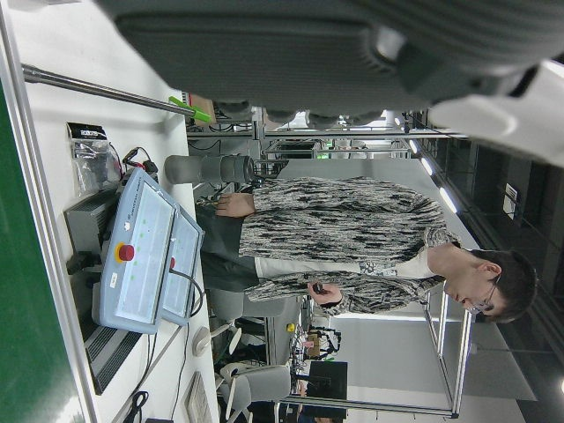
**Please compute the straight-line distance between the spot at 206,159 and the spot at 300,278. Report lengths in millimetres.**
507 millimetres.

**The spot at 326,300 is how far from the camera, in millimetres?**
1320 millimetres.

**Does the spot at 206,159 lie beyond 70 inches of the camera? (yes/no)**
No.

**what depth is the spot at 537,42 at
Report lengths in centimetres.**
7 centimetres.

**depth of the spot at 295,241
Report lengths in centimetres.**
128 centimetres.

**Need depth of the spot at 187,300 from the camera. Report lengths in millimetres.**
1091 millimetres.

